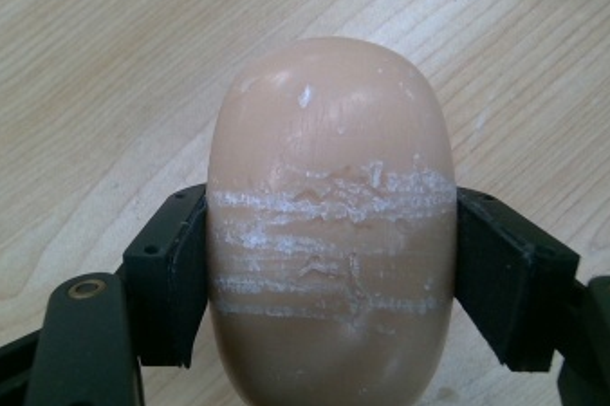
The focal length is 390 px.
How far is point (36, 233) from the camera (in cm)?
14.1
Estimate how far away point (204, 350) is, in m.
0.14
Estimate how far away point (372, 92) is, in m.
0.08
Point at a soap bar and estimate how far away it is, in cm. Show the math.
Location: (332, 186)
Endpoints: (208, 230), (453, 230)
Span in the image = 453 - 208 = 245 px
Real span: about 5.2 cm
Distance from the camera = focal length * real span / span in the image = 390 * 5.2 / 245 = 8.3 cm
